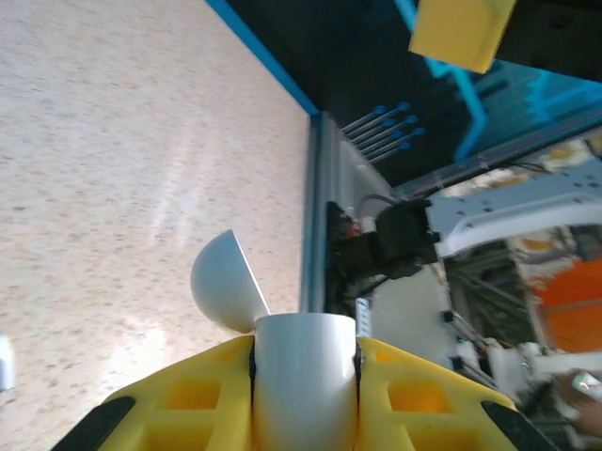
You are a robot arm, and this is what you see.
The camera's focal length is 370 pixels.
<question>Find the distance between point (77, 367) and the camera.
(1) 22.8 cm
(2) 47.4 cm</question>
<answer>(1) 22.8 cm</answer>
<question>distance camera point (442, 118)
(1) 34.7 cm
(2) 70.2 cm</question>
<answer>(2) 70.2 cm</answer>
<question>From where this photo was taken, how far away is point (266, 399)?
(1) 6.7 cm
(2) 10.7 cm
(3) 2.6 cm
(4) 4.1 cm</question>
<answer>(1) 6.7 cm</answer>
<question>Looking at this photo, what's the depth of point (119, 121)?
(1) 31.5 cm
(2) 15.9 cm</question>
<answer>(1) 31.5 cm</answer>
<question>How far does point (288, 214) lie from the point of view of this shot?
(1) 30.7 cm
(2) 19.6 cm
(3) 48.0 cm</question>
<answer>(3) 48.0 cm</answer>
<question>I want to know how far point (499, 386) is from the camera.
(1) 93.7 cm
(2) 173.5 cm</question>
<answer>(1) 93.7 cm</answer>
